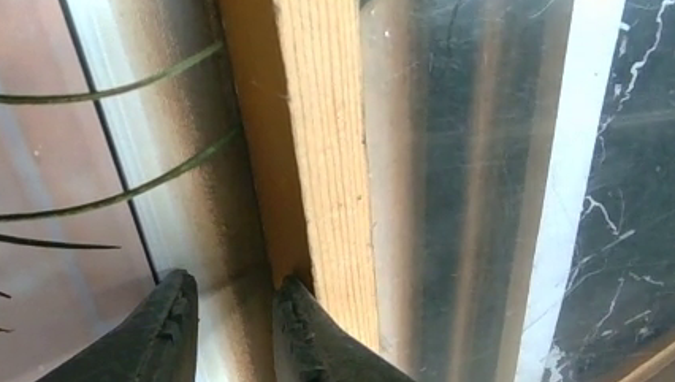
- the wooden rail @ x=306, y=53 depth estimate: 11.4 centimetres.
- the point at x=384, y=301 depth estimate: 19.1 centimetres.
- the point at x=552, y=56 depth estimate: 17.9 centimetres.
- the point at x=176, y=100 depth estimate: 12.2 centimetres.
